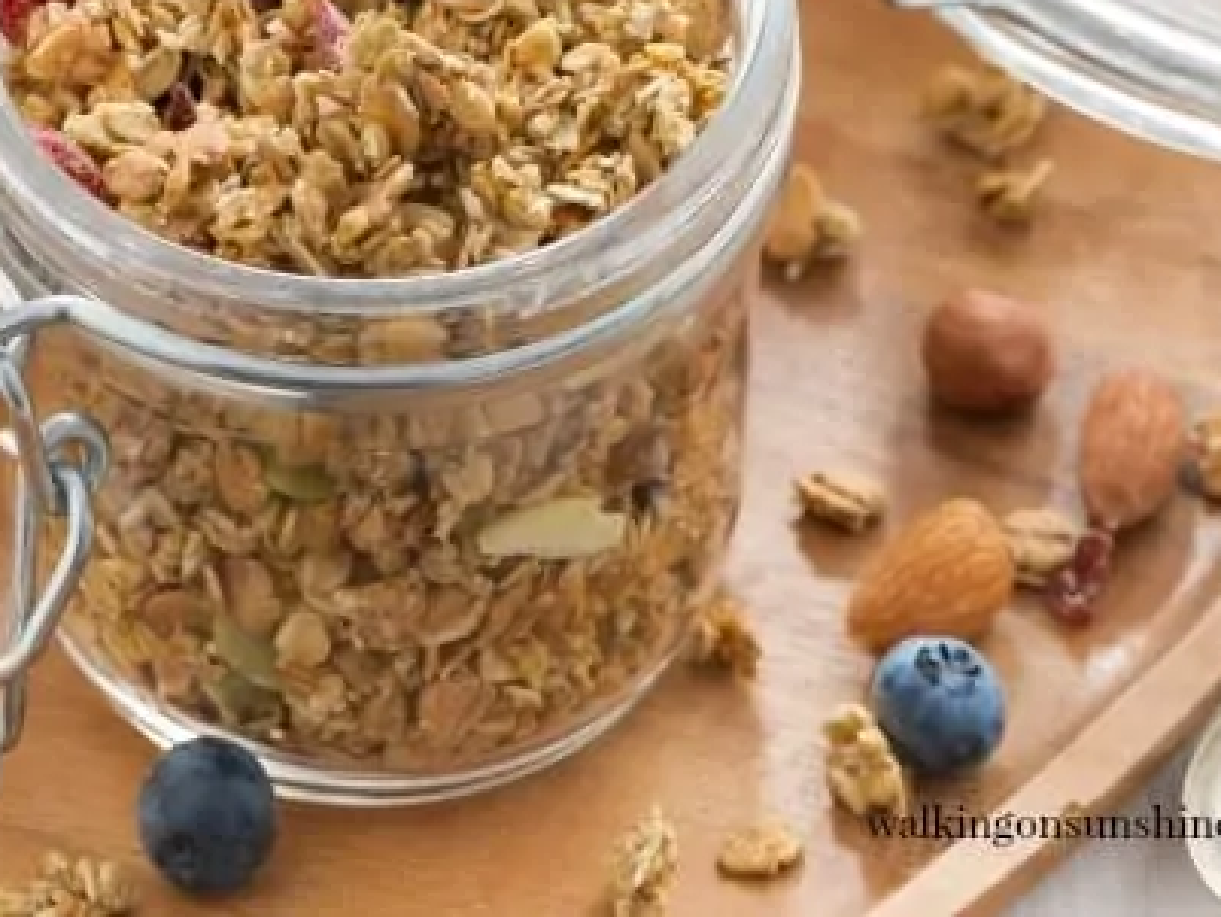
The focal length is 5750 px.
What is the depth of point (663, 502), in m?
0.514
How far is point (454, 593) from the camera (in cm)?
50.2
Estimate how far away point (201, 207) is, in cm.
49.5
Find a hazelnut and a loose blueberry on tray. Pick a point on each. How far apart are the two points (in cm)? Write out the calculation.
Hazelnut: pixel (985, 353), depth: about 55.2 cm
Loose blueberry on tray: pixel (208, 815), depth: about 51.1 cm
Offset across the image: about 8.3 cm
Depth offset = 55.2 - 51.1 = 4.1 cm
Total distance = sqrt(offset across the image^2 + depth offset^2) = sqrt(8.3^2 + 4.1^2) = 9.3 cm
